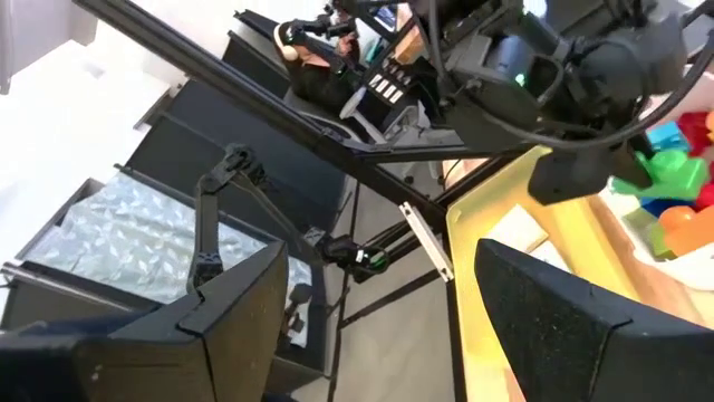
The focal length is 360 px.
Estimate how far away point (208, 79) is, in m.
0.511
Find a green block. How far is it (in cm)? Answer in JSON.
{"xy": [677, 172], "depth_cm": 32.6}
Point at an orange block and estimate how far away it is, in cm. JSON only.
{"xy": [687, 225], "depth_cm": 31.5}
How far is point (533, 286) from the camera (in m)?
0.077
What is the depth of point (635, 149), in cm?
34.0
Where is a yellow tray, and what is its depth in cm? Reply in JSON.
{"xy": [566, 219], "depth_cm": 47.5}
